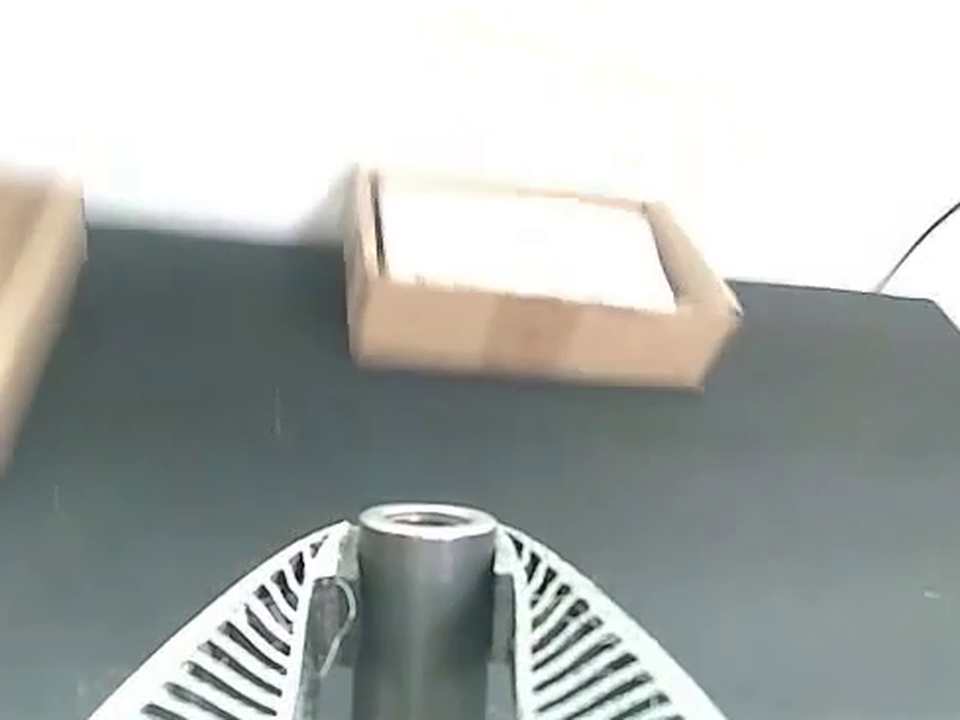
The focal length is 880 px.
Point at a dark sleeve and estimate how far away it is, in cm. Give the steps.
Position in the image: (419, 671)
Edges: (358, 647), (493, 651)
Size in the image = sqrt((493 - 358)^2 + (651 - 647)^2) = 135 px
Physical size: about 1.9 cm
Depth = focal length * physical size / size in the image = 880 * 1.9 / 135 = 12.4 cm
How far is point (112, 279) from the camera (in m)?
0.405
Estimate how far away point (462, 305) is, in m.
0.406
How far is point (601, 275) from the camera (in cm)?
43.2
